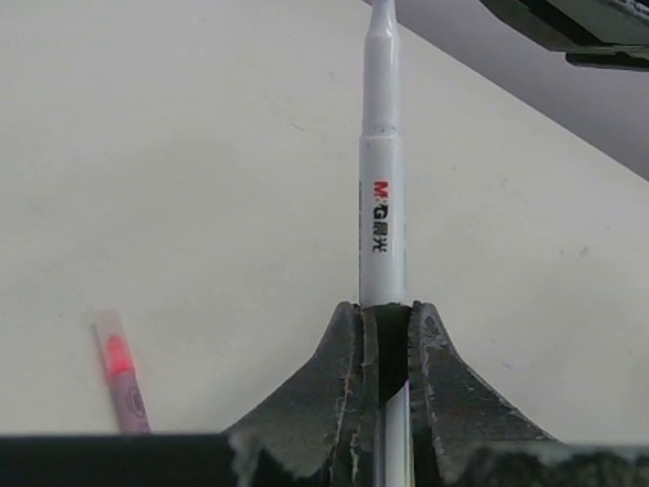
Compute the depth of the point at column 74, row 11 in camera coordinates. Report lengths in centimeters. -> I'd estimate 57.9 centimeters.
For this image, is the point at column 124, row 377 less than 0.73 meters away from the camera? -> Yes.
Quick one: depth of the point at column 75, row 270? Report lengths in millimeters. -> The point at column 75, row 270 sits about 385 millimeters away.
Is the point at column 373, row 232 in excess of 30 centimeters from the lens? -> No.
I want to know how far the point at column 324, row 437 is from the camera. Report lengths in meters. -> About 0.080 meters.
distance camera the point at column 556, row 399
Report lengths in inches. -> Approximately 16.3 inches.
